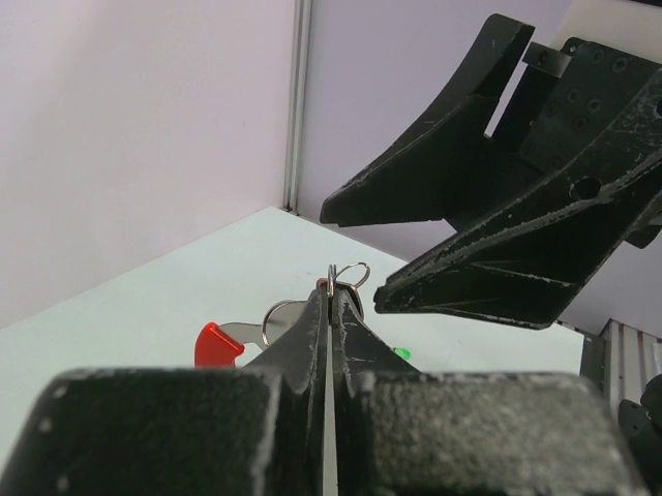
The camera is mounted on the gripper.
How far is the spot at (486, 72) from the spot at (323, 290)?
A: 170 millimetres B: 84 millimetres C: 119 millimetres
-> C
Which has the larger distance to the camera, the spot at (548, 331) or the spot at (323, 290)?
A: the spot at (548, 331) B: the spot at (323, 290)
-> A
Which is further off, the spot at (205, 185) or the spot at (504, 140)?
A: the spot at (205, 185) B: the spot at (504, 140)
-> A
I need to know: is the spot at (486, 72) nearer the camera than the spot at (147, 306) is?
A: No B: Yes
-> B
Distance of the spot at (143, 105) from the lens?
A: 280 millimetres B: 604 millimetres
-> B
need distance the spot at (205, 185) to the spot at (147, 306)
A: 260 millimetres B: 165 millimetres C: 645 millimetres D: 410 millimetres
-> A
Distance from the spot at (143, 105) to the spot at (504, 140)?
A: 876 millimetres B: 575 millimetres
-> B
